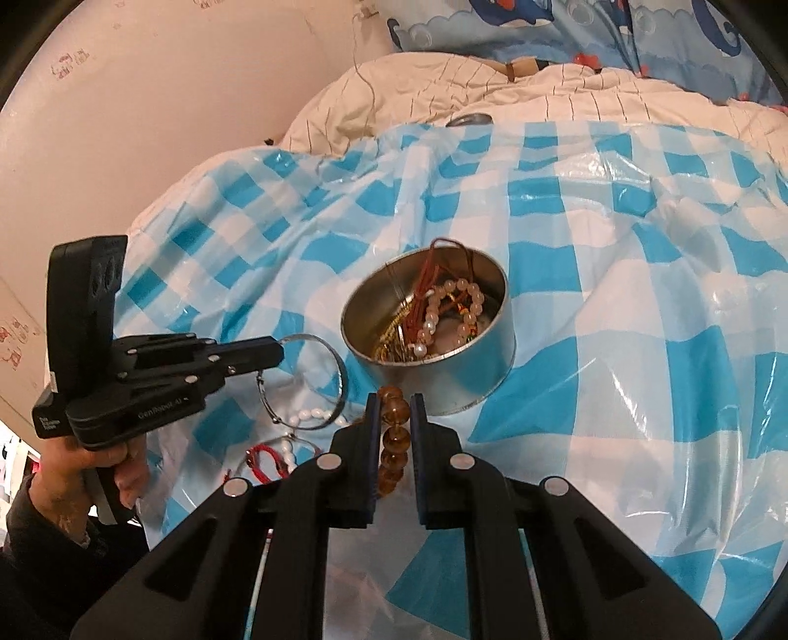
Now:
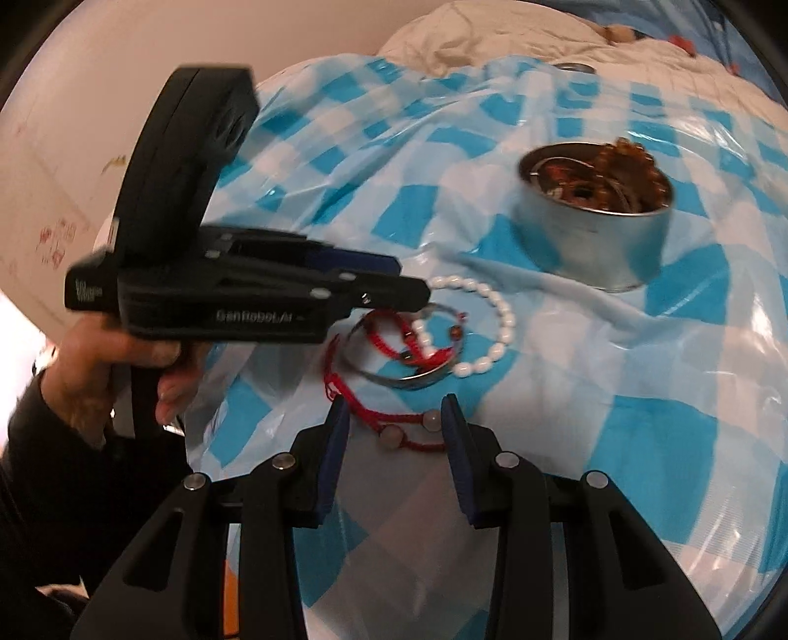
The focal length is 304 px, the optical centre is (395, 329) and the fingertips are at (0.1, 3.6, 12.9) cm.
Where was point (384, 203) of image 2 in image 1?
[269, 328]
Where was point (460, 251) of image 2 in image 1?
[320, 387]
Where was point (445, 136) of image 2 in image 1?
[316, 252]
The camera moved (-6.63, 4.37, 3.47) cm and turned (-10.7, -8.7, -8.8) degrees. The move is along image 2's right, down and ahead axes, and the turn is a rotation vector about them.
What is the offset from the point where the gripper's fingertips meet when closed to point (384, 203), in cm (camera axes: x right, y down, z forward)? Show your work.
Match in image 1: (269, 328)
Lens distortion: too large to triangulate
Depth by eye: about 26.2 cm
Right of the camera: about -1.0 cm
Down from the camera: about -11.7 cm
Offset = (right, down, depth) - fingertips = (-1.0, -11.7, 26.2) - (0.1, 3.6, 12.9) = (-1.1, -15.3, 13.3) cm
Between the fingers? no
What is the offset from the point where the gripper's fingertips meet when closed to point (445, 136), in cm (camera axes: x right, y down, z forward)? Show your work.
Match in image 1: (316, 252)
Lens distortion: too large to triangulate
Depth by eye: about 24.6 cm
Right of the camera: about 4.8 cm
Down from the camera: about -18.6 cm
Offset = (right, down, depth) - fingertips = (4.8, -18.6, 24.6) - (0.1, 3.6, 12.9) = (4.7, -22.2, 11.7) cm
Between the fingers? no
